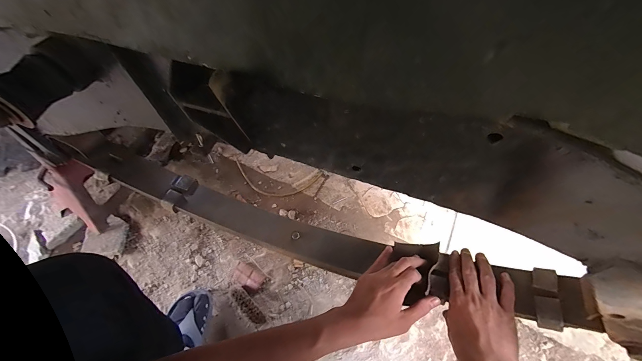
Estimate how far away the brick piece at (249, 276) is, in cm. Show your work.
Edges: (235, 266), (262, 285)
Actual span ≈ 8.3 cm
Apparent span = √((262 − 235)² + (285 − 266)²) = 33 px
Focal length ≈ 280 px
Distance = focal length × actual span / apparent span = 280 × 8.3 / 33 = 70.4 cm
